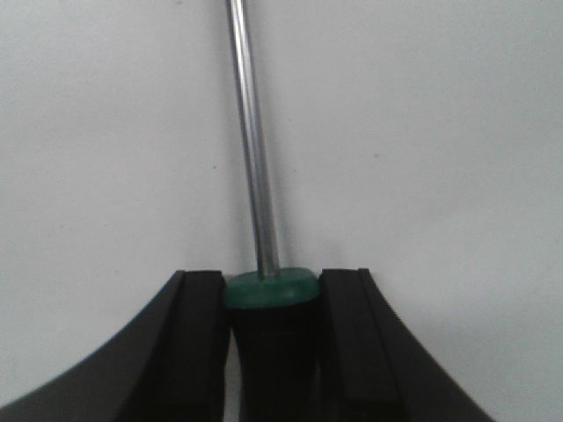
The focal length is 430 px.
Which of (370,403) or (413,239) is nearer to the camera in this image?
(370,403)

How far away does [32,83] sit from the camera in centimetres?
12.4

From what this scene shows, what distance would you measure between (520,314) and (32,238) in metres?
0.145

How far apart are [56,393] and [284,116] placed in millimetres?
87

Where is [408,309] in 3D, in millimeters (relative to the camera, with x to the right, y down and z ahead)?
(40, 35, 130)

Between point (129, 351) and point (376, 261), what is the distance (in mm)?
77

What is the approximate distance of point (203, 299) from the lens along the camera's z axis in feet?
0.327

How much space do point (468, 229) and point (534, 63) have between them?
5.1cm

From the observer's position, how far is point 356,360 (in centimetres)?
7.9

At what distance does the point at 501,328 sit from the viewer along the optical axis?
131mm

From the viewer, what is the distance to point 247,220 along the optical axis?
0.127 metres

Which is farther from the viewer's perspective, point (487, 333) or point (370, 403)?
point (487, 333)

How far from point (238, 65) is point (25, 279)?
0.087m

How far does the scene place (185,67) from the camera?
0.124 meters

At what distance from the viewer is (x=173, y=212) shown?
0.417 feet

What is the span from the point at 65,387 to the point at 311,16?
107 mm

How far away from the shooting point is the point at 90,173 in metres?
0.126

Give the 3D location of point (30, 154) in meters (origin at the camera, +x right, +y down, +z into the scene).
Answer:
(-0.069, -0.011, 0.125)

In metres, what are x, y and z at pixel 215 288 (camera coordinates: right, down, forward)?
(-0.014, 0.023, 0.105)

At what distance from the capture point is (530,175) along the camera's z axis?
12.7 cm
